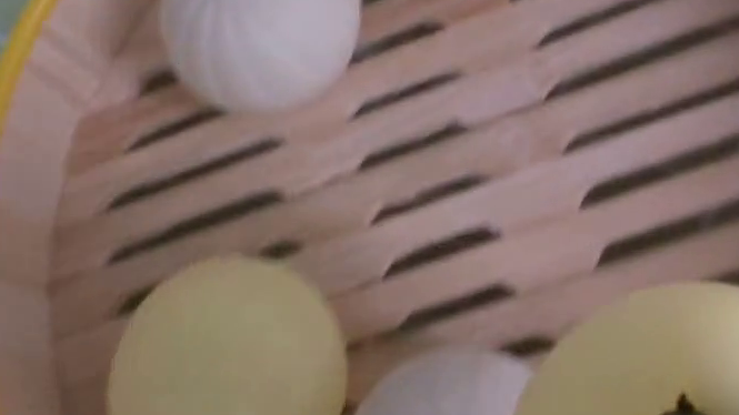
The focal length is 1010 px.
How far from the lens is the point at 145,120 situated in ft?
0.988

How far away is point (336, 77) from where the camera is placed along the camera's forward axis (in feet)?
0.874

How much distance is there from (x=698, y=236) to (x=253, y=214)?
4.68 inches

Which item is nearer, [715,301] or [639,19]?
[715,301]

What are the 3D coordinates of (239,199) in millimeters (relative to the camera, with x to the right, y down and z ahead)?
(-37, -2, 287)

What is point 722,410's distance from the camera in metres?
0.108

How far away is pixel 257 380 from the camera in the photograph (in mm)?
230

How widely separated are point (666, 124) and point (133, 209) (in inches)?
5.89

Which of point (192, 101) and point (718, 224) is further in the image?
point (192, 101)

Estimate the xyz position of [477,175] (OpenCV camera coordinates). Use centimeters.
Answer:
(2.8, -0.8, 26.4)

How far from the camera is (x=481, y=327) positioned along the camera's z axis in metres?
0.253

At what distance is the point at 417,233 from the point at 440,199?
0.036ft

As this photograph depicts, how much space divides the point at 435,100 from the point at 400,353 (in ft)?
0.223

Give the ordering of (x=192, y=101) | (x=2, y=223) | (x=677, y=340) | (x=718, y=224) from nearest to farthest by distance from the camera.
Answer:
(x=677, y=340) → (x=718, y=224) → (x=2, y=223) → (x=192, y=101)

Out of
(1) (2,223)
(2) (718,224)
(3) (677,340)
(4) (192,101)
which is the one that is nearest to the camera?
(3) (677,340)

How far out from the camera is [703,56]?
253mm

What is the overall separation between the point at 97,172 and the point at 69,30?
42 millimetres

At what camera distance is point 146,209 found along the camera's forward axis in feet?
0.964

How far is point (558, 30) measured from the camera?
26.9cm

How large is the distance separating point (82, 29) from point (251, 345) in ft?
0.357

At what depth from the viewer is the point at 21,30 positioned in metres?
0.271

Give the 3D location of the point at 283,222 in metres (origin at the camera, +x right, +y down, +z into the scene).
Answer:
(-0.024, 0.004, 0.281)
